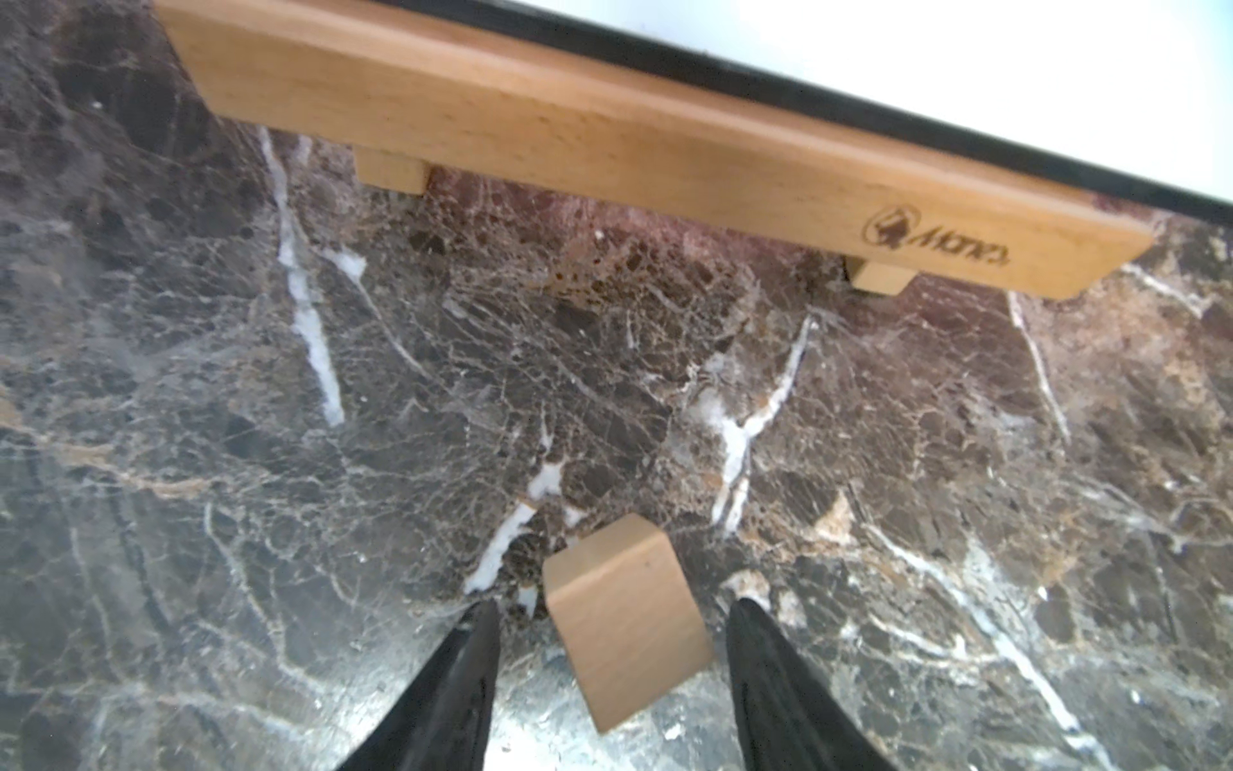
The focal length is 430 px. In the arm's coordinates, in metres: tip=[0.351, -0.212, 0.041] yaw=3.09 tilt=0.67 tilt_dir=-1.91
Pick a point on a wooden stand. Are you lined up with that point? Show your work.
Wooden stand: pixel (600, 147)
Where the gripper would land, going straight down: (605, 616)
Offset right in the picture ~ -0.006 m
Offset up in the picture ~ 0.087 m
Picture right, in the arm's axes = (cos(yaw), sin(yaw)) = (cos(3.09), sin(3.09)) = (-0.999, 0.052)
Picture up, in the arm's axes = (-sin(yaw), cos(yaw)) = (-0.052, -0.999)
Move = offset right * picture right + offset up * picture up = -0.006 * (-0.999, 0.052) + 0.087 * (-0.052, -0.999) = (0.001, -0.087) m
New position = tip + move = (0.351, -0.212) + (0.001, -0.087) = (0.352, -0.299) m
Length of the move = sqrt(0.001**2 + (-0.087)**2) = 0.087 m
Lined up (within 0.02 m)? 0.087 >= 0.02, so no
